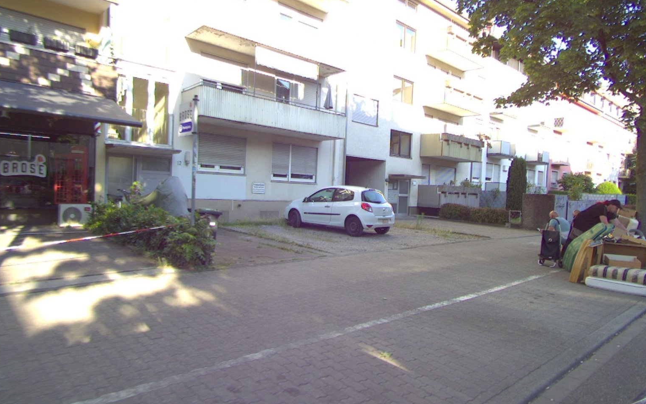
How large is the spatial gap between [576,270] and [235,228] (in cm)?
852

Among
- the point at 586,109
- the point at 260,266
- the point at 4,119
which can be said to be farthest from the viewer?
the point at 586,109

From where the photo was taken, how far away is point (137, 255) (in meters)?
7.55

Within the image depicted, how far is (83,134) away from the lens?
12.1 meters

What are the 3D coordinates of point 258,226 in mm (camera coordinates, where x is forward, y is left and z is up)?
(13735, 2143, -779)

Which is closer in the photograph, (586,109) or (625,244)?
(625,244)

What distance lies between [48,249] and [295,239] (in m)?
5.52

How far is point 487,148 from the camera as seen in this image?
29.6 meters

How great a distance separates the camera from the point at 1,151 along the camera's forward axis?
15.0m

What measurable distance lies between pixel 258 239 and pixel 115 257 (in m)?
3.95

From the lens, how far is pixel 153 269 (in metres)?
6.58

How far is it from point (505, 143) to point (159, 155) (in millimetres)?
23798

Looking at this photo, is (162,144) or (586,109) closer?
(162,144)

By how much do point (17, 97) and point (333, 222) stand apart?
877cm

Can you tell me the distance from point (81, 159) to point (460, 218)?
56.2 ft

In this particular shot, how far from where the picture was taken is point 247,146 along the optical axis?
15870 mm

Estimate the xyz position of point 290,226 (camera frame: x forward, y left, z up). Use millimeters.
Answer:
(13954, 1092, -795)

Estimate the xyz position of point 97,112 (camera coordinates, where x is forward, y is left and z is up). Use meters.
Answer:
(8.91, 4.93, 1.88)

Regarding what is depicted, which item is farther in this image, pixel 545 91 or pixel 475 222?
pixel 475 222

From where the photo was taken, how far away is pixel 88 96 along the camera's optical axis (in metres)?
10.1

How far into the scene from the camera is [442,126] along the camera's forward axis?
2560cm

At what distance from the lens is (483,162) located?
96.8ft

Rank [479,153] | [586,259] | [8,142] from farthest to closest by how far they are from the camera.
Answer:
1. [479,153]
2. [8,142]
3. [586,259]
